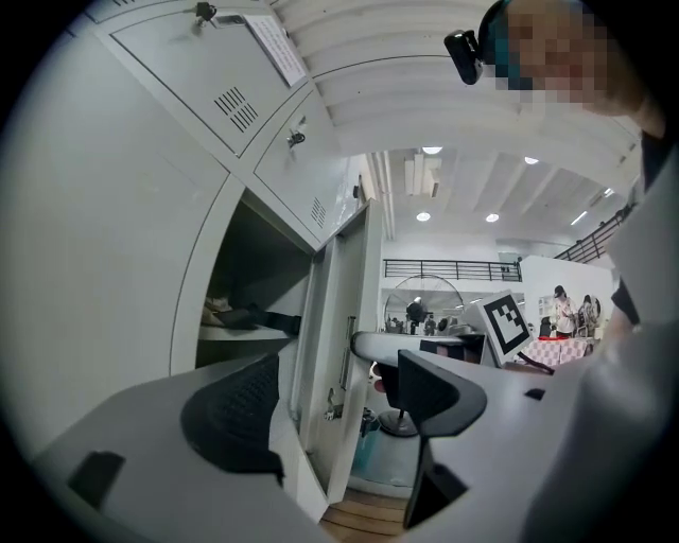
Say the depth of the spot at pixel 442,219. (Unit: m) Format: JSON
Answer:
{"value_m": 5.395}
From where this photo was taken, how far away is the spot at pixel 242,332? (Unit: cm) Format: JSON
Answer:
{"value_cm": 26.0}
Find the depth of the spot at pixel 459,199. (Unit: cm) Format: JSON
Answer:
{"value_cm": 435.3}
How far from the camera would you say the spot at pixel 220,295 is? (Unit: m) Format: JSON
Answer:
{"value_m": 0.521}
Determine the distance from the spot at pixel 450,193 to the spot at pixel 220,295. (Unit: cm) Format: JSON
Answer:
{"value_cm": 614.1}
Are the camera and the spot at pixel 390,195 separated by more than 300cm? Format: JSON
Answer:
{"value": true}
